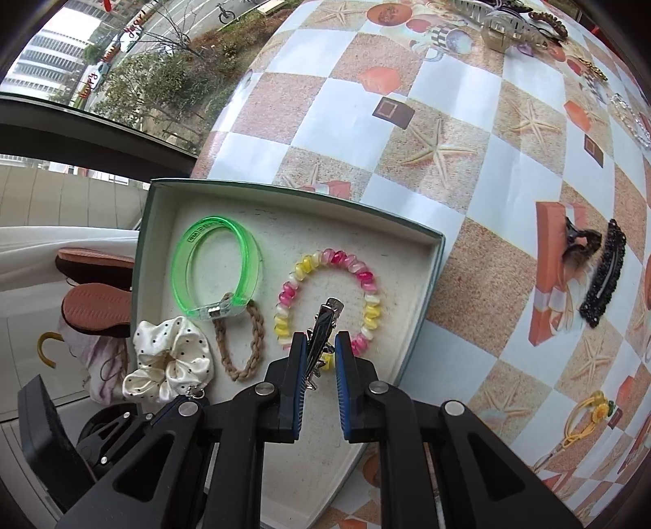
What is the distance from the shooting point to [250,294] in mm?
158

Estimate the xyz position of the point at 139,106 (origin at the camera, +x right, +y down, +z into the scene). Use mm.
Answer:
(-2612, -2493, 2276)

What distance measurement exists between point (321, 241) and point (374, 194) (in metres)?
0.045

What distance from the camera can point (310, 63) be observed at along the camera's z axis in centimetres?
15.1

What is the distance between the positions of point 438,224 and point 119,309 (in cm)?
54.0

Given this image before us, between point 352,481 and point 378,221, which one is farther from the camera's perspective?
point 352,481

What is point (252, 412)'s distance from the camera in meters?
0.067

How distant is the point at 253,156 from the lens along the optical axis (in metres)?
0.169

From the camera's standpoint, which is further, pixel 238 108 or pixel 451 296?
pixel 238 108

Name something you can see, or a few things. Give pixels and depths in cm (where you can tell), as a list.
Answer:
- black beaded barrette (604, 277)
- table (468, 171): 12.6 cm
- silver metal hair clip (324, 326): 12.7 cm

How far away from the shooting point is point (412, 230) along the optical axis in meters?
0.114

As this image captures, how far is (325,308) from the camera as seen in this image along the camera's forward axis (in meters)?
0.128

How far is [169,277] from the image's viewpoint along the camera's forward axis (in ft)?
0.655

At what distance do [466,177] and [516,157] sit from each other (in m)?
0.046

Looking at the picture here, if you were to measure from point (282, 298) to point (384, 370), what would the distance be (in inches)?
3.03

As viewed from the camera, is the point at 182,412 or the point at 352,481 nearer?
the point at 182,412

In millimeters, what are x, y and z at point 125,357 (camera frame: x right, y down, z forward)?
(-454, 187, 436)

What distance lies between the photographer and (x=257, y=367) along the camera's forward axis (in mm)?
170
